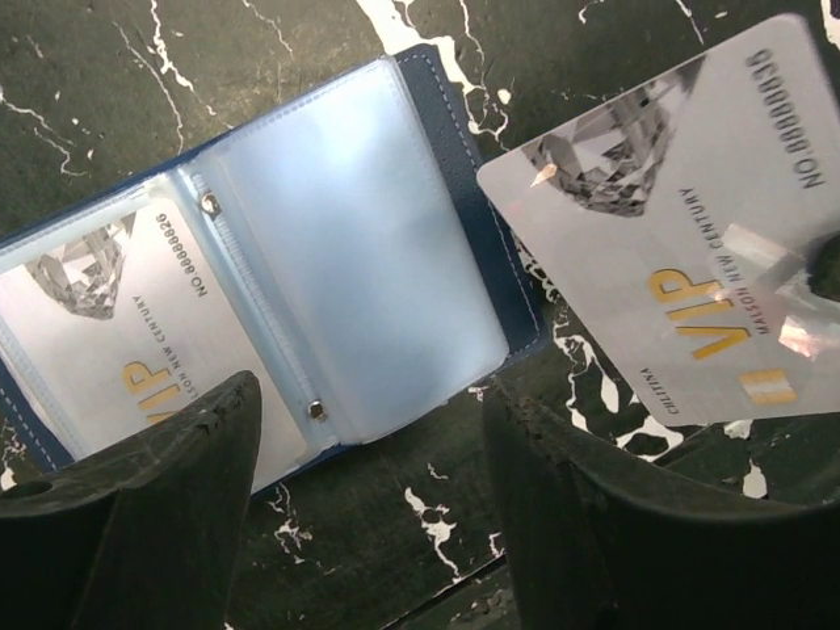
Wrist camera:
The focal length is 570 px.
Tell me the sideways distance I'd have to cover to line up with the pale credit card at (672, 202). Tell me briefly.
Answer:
Approximately 5.4 cm right.
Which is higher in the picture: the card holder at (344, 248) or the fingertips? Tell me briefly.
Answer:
In the picture, the card holder at (344, 248) appears higher than the fingertips.
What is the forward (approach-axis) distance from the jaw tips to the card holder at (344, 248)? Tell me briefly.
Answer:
Close to 3.5 cm.
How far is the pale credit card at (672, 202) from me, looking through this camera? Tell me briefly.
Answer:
Approximately 9.8 cm.
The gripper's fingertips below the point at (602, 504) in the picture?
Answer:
No.
